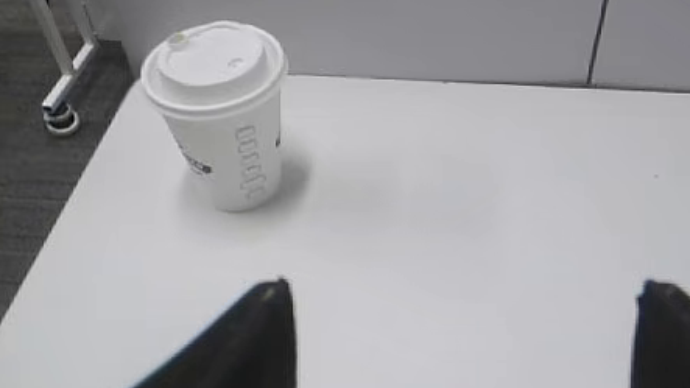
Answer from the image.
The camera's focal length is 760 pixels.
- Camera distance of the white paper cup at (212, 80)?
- The depth is 47.1 cm.
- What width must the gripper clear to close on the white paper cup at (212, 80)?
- Probably around 7.7 cm.
